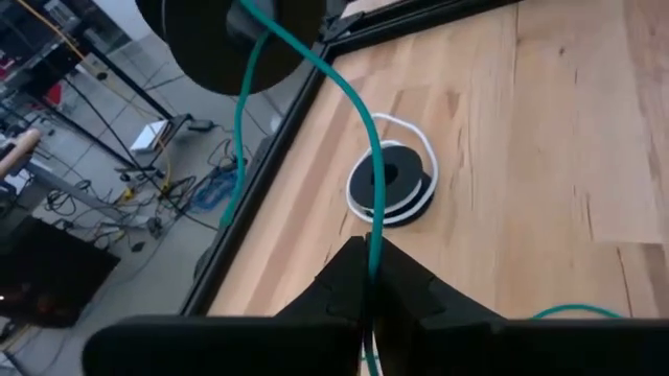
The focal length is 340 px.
<question>Does reaching the black reel seen at x=225, y=42 mean moving the hand left or right? Reply in plain English.</question>
<answer>That's left.</answer>
<question>Please tell me the depth of the black reel seen at x=225, y=42 as seen from the camera. Reply in plain English.</question>
<answer>Roughly 0.127 metres from the viewpoint.</answer>
<question>The black reel seen at x=225, y=42: how far above or below the gripper axis, as the wrist camera sees it? Reply in plain English.</question>
<answer>Offset is 0.065 metres up.</answer>
